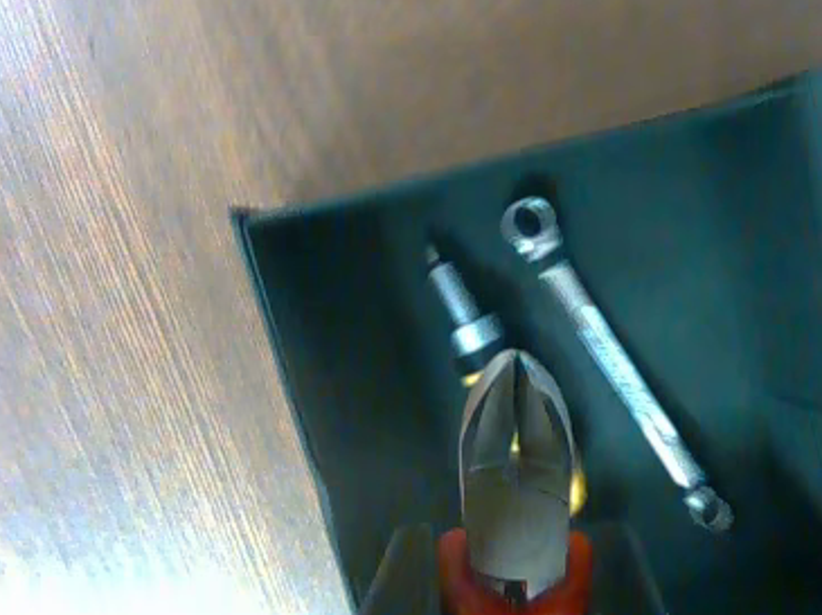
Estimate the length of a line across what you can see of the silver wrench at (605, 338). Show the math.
Physical size ≈ 16.9 cm
Edge pixels: (516, 204), (730, 523)
Size in pixels = sqrt((730 - 516)^2 + (523 - 204)^2) = 384 px
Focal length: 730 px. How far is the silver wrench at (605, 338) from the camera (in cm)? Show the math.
Depth = focal length * physical size / size in pixels = 730 * 16.9 / 384 = 32.1 cm
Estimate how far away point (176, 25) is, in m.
0.279
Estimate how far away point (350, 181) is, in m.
0.293
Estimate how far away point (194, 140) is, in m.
0.284
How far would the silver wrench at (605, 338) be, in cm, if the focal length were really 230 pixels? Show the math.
Depth = focal length * physical size / size in pixels = 230 * 16.9 / 384 = 10.1 cm
